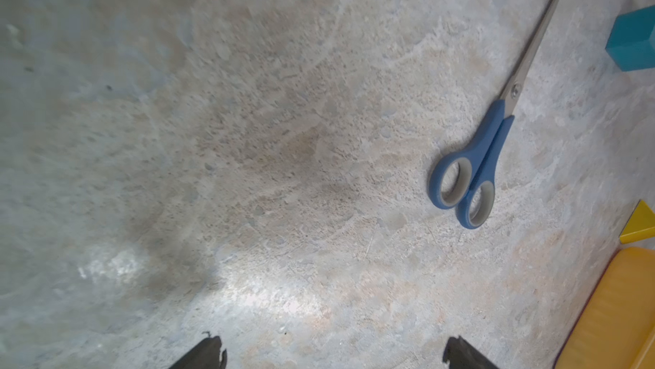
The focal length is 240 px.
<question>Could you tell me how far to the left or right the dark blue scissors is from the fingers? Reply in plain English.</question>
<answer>9.4 cm to the right, more or less.</answer>
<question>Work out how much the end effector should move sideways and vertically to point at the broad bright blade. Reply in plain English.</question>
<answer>Correction is 11.8 cm to the right and 8.0 cm up.</answer>
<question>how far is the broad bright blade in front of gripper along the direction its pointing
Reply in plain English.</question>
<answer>Roughly 11.5 cm ahead of the tips.</answer>
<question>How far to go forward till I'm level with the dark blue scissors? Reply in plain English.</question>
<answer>Estimated 9.4 cm.</answer>
